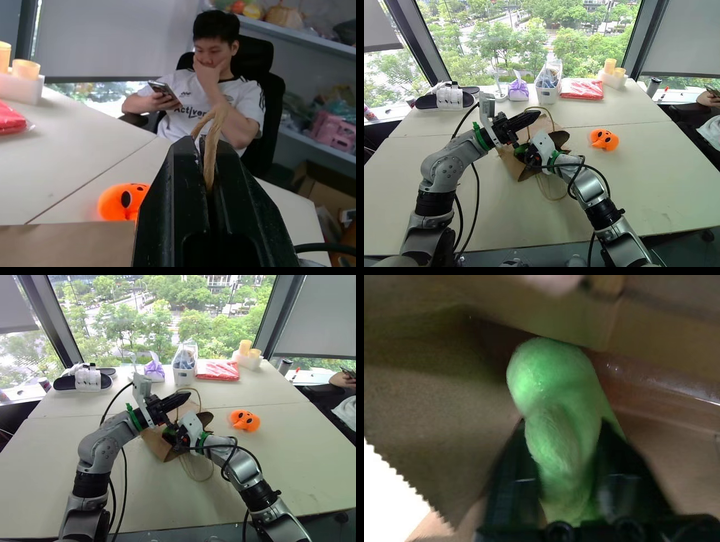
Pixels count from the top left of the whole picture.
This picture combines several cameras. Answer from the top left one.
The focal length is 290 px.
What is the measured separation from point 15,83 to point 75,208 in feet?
1.336

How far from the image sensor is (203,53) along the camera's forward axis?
98.0 cm

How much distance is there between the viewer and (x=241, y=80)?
108.5 cm

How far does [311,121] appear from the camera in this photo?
4.880 ft

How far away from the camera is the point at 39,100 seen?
2.278 feet

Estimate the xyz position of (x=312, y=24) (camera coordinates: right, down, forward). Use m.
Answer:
(0.668, -0.541, 1.411)

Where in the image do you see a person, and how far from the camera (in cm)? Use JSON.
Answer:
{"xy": [214, 91], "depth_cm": 99.4}

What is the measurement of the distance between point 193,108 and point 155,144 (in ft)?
1.339

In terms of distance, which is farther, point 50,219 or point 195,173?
point 50,219

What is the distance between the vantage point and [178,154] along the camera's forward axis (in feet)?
0.249

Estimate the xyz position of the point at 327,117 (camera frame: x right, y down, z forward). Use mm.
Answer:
(726, -76, 1392)

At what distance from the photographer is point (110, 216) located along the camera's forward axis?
0.370 m

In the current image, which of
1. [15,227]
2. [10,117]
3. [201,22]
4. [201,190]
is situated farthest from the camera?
[201,22]

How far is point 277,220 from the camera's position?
64mm

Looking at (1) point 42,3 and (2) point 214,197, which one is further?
(1) point 42,3

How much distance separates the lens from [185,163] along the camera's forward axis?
0.072 m

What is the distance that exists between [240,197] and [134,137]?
2.089ft
